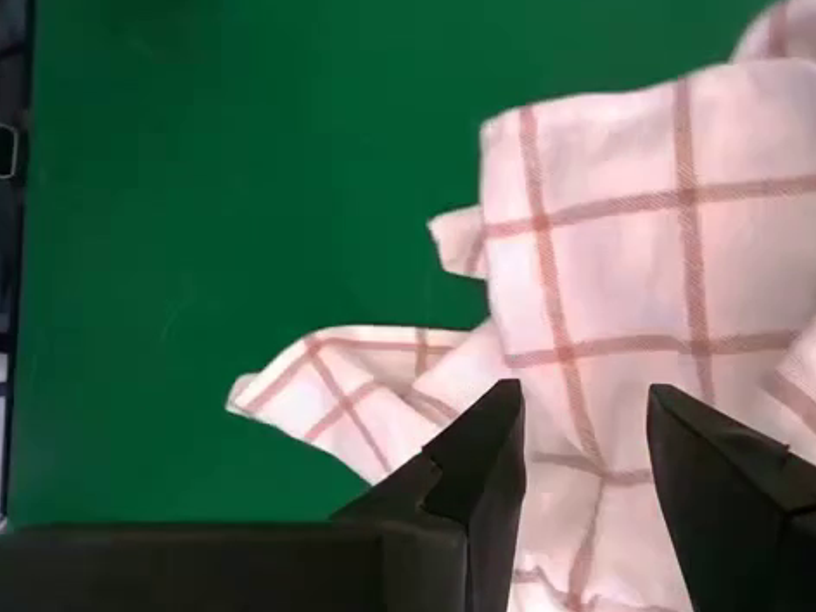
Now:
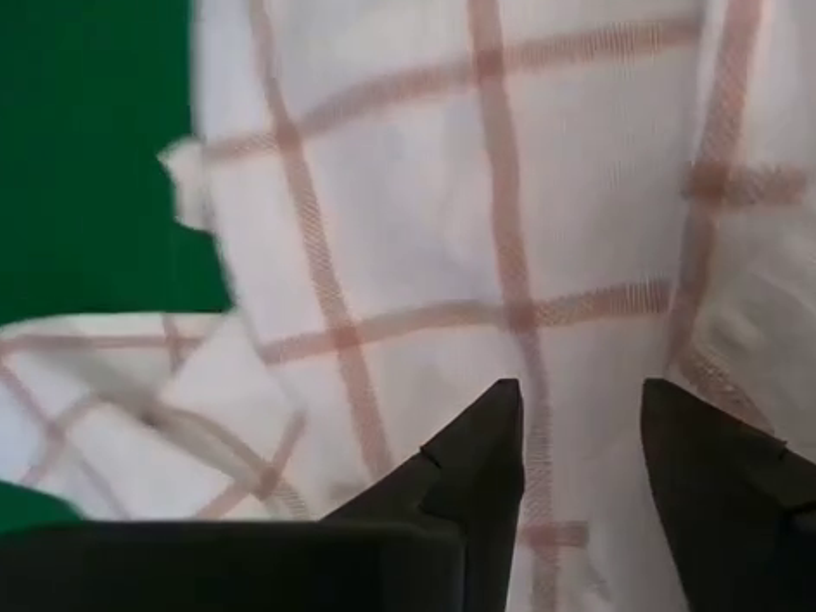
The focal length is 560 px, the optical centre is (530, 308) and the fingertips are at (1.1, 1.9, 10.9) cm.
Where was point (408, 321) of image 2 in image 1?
[612, 346]
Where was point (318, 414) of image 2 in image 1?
[541, 405]
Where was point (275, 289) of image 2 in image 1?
[522, 319]
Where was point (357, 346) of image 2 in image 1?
[573, 360]
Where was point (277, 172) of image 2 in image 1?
[531, 245]
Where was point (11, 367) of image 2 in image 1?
[322, 357]
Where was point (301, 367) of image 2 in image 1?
[535, 371]
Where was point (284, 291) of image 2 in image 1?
[528, 321]
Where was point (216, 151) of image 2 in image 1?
[492, 229]
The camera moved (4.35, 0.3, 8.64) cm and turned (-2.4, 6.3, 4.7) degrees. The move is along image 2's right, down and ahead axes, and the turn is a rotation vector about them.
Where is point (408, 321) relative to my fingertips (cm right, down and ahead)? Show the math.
In image 1: (612, 346)
Lens distortion: small
With the camera's turn undone = (612, 346) rotated by (2.4, -6.3, -4.7) degrees = (552, 318)
Shift in x = 552 - 408 = 144 px
Pixels from centre = 552 - 530 = 22 px
Depth = (focal length × move right - pixels from centre × move ahead) / shift = (560 × 4.35 - 22 × 8.64) / 144 = (2436 - 190.08) / 144 = 2245.92 / 144 = 15.6 cm
Right of the camera = (x - centre x) × depth / focal length = (408 - 530) × 15.6 / 560 = -3.4 cm
Down from the camera = (y - centre y) × depth / focal length = (321 - 308) × 15.6 / 560 = 0.4 cm
From the fingertips = (right, down, depth) - fingertips = (-3.4, 0.4, 15.6) - (1.1, 1.9, 10.9) = (-4.5, -1.5, 4.7) cm
Would the fingertips close on that exact spot? no
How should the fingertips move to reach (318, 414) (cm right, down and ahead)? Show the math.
In image 1: (541, 405)
Lens distortion: small
With the camera's turn undone = (541, 405) rotated by (2.4, -6.3, -4.7) degrees = (486, 383)
Shift in x = 486 - 318 = 168 px
Pixels from centre = 486 - 530 = -44 px
Depth = (focal length × move right - pixels from centre × move ahead) / shift = (560 × 4.35 - (-44) × 8.64) / 168 = (2436 - (-380.16)) / 168 = 2816.16 / 168 = 16.8 cm
Right of the camera = (x - centre x) × depth / focal length = (318 - 530) × 16.8 / 560 = -6.4 cm
Down from the camera = (y - centre y) × depth / focal length = (414 - 308) × 16.8 / 560 = 3.2 cm
From the fingertips = (right, down, depth) - fingertips = (-6.4, 3.2, 16.8) - (1.1, 1.9, 10.9) = (-7.5, 1.3, 5.9) cm
Would the fingertips close on that exact spot? no
